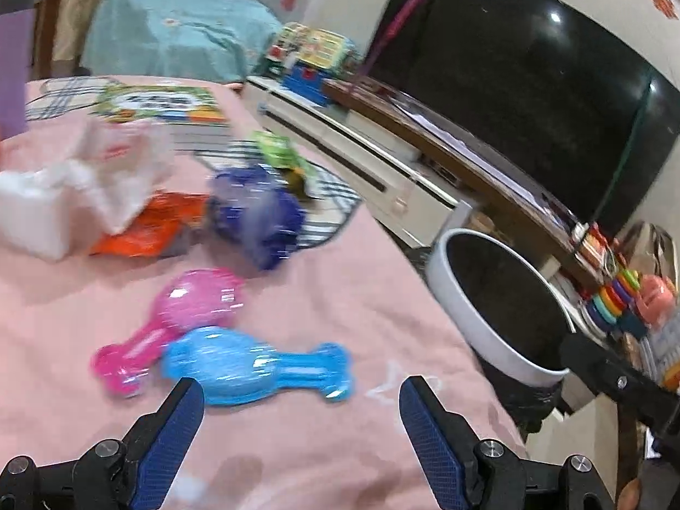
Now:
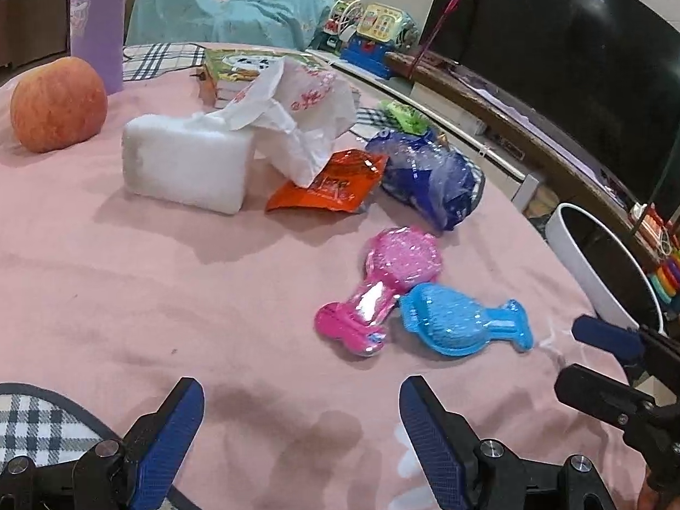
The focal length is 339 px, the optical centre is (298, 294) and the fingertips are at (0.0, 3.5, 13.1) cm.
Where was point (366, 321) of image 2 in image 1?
[134, 364]
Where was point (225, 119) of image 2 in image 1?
[43, 177]
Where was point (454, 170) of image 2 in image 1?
[274, 206]
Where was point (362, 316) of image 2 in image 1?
[132, 359]
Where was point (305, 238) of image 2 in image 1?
[112, 282]
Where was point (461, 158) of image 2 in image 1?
[289, 193]
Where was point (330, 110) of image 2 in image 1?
[149, 156]
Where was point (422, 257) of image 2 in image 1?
[210, 300]
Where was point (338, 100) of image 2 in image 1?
[155, 145]
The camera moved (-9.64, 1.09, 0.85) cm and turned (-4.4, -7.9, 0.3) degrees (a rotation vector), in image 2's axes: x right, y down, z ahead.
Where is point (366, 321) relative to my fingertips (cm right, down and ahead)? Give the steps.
Same point in image 1: (134, 364)
Lens distortion: too large to triangulate
Depth ~ 16.2 cm
Right of the camera = (x - centre x) * depth / focal length = (366 - 298) * 16.2 / 339 = 3.2 cm
Down from the camera = (y - centre y) * depth / focal length = (321 - 294) * 16.2 / 339 = 1.3 cm
Offset = (right, down, depth) - fingertips = (3.2, 1.3, 16.2) - (0.0, 3.5, 13.1) = (3.2, -2.2, 3.1) cm
Is that point where the fingertips would close? no
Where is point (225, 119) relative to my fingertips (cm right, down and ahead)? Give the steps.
Same point in image 1: (43, 177)
Lens distortion: too large to triangulate
Depth ~ 16.6 cm
Right of the camera ~ -4.0 cm
Down from the camera ~ -9.6 cm
Offset = (right, down, depth) - fingertips = (-4.0, -9.6, 16.6) - (0.0, 3.5, 13.1) = (-4.0, -13.1, 3.5) cm
Is that point where the fingertips would close? no
